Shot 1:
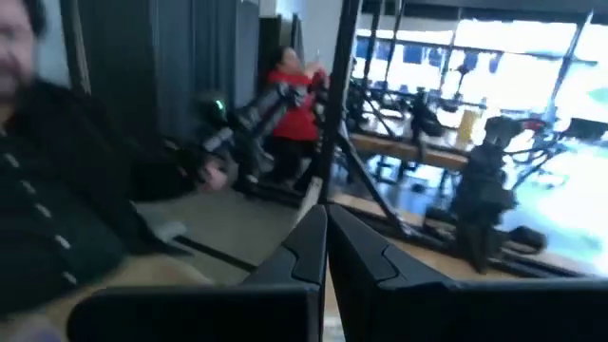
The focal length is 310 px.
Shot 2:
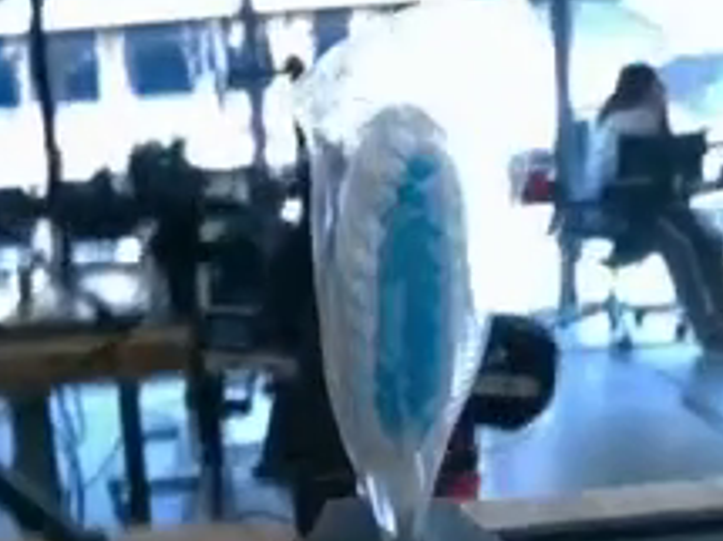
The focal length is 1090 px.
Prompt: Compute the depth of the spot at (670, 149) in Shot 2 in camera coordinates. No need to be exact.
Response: Roughly 431 centimeters from the viewpoint.

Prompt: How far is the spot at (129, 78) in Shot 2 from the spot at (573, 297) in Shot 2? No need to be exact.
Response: About 194 centimeters apart.

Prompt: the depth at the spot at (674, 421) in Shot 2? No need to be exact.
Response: That's 371 centimeters.

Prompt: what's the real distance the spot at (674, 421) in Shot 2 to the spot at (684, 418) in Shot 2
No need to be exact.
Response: About 6 centimeters, straight-line.

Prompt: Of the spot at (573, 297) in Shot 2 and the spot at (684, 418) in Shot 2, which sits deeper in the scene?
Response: The spot at (573, 297) in Shot 2 is the farther one.

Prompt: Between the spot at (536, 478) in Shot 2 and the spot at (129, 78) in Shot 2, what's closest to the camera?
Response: The spot at (536, 478) in Shot 2, it seems.

